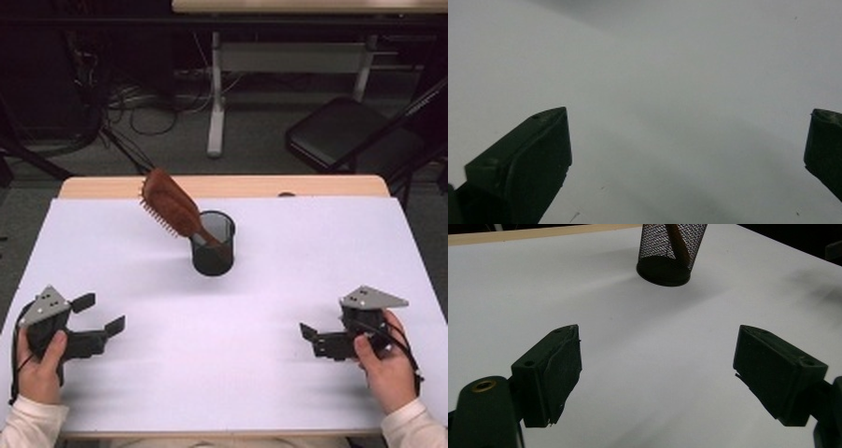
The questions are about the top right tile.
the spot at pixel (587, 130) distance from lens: 16.7 centimetres.
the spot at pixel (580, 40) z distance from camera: 22.0 centimetres.
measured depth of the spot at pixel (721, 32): 20.4 centimetres.
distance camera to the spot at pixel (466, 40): 23.7 centimetres.
